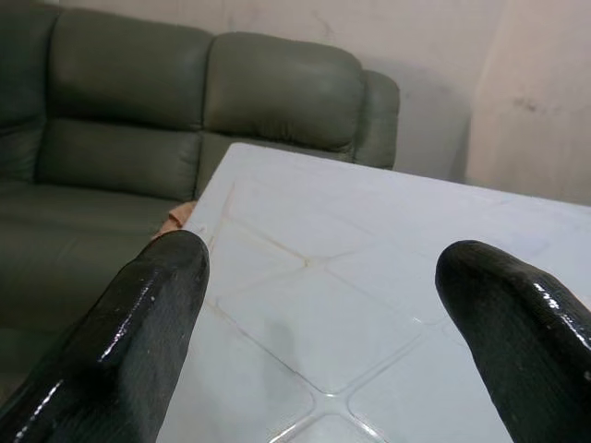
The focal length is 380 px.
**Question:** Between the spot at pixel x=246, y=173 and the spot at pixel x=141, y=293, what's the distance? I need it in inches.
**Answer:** 19.9

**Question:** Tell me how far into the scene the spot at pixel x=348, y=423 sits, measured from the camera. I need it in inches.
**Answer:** 8.1

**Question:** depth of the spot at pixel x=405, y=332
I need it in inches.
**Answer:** 11.2

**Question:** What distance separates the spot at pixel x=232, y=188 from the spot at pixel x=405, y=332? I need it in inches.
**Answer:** 11.7

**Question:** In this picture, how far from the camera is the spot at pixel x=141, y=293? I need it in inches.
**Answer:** 2.6

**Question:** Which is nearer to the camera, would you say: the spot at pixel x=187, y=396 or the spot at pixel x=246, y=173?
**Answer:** spot at pixel x=187, y=396

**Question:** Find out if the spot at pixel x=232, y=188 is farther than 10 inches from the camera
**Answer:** Yes.

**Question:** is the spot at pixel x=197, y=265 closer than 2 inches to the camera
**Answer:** No.

